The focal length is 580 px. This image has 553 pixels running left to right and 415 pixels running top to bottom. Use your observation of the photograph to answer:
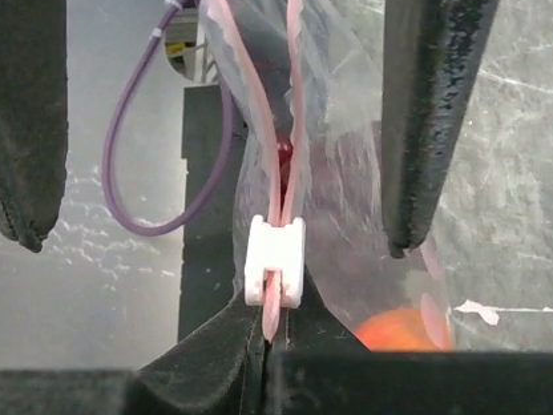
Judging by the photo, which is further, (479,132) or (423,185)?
(479,132)

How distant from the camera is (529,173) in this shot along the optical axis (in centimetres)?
44.6

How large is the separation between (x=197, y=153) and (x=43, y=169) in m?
0.416

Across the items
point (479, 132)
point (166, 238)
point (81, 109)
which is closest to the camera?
point (479, 132)

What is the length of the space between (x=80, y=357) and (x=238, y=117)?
0.243 meters

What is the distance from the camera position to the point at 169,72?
20.64 inches

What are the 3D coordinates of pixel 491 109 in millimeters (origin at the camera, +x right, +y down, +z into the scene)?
(176, -80, 462)

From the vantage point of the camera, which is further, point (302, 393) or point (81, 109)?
point (81, 109)

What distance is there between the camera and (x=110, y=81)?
0.536m

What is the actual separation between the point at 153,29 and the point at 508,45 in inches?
12.40

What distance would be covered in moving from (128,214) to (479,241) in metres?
0.294

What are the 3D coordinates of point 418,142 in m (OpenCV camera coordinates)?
(0.021, -0.009, 0.082)

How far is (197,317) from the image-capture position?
47.9cm

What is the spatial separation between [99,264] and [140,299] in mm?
50

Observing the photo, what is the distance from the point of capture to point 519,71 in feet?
1.517

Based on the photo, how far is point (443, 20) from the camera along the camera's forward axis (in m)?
0.068

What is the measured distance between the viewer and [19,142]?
0.083 metres

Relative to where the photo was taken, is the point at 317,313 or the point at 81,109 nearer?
the point at 317,313

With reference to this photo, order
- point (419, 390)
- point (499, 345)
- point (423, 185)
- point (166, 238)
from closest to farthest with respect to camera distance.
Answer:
1. point (419, 390)
2. point (423, 185)
3. point (499, 345)
4. point (166, 238)

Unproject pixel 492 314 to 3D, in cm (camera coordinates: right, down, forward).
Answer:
(16.6, 8.2, 43.4)

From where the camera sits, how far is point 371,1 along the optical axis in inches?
19.71

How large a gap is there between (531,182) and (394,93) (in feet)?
1.325

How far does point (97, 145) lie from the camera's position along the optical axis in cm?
52.7
